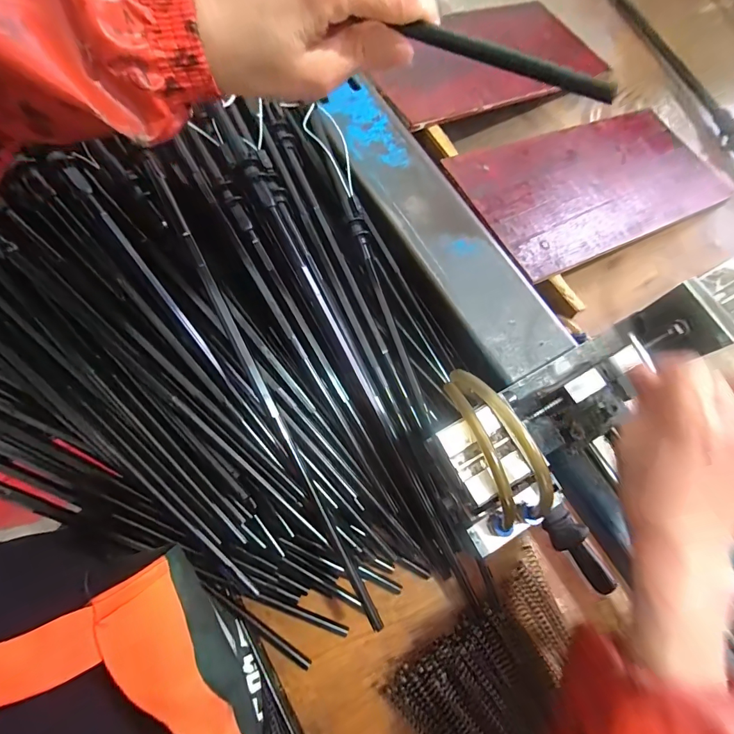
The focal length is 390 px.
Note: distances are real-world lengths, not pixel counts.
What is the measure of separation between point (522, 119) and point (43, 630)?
2.340 feet

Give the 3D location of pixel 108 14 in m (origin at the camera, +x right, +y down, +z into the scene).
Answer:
(-0.117, -0.161, 0.191)

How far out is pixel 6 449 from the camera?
0.37 metres

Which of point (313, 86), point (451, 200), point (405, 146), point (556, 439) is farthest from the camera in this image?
point (405, 146)

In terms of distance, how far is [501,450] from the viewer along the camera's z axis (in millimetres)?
249

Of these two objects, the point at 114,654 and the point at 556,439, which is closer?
the point at 114,654

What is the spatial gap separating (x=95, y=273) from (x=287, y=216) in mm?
162

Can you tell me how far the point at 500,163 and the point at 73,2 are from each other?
385 millimetres

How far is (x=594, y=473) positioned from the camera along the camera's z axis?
12.31 inches

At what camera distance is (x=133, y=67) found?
20.2 centimetres

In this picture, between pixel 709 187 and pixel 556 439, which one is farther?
pixel 709 187

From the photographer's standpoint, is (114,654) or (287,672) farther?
(287,672)

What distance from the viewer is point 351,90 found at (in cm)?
46.2

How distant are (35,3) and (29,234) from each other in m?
0.19

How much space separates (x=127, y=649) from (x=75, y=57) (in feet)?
0.94

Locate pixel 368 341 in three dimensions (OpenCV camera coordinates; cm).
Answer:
(0.4, -2.6, 39.8)

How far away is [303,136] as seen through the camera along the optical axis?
42.2 centimetres

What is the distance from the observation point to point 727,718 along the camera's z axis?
0.17 meters

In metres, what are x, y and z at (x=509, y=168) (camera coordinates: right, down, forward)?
(0.163, -0.224, 0.442)

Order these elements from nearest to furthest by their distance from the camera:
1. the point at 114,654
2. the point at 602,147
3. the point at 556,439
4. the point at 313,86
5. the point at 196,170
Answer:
the point at 114,654 < the point at 313,86 < the point at 556,439 < the point at 196,170 < the point at 602,147

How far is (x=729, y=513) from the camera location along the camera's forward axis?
21.4cm

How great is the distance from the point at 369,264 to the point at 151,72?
0.22m

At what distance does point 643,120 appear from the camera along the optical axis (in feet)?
1.75
